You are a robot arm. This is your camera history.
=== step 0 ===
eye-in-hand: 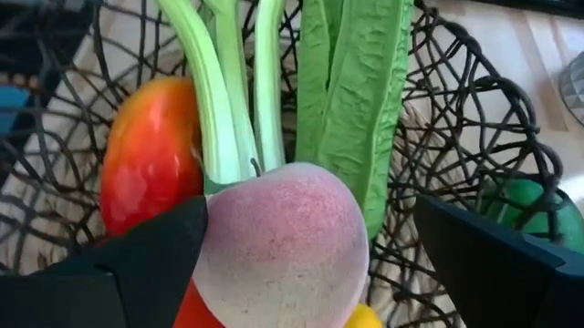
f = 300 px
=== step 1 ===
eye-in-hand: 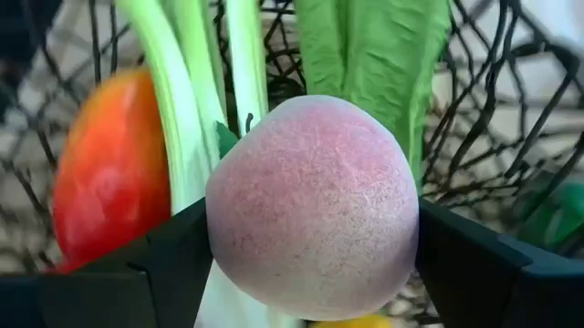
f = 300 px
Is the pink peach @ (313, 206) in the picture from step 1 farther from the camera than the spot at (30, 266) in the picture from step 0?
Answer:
no
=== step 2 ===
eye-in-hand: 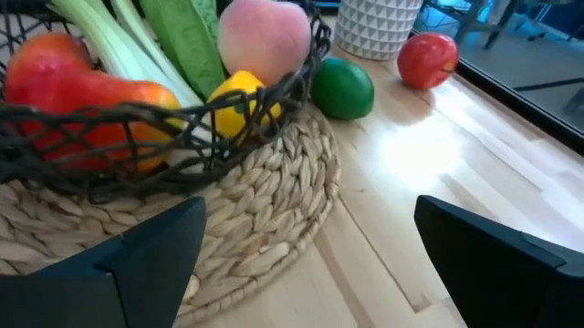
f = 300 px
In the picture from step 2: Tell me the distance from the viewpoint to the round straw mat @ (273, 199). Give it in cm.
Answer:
24.0 cm
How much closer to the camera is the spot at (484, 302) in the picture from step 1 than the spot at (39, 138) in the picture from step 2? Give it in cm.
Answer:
5.9 cm
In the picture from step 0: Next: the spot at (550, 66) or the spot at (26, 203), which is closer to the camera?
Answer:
the spot at (26, 203)
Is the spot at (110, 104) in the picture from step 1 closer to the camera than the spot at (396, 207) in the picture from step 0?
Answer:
yes
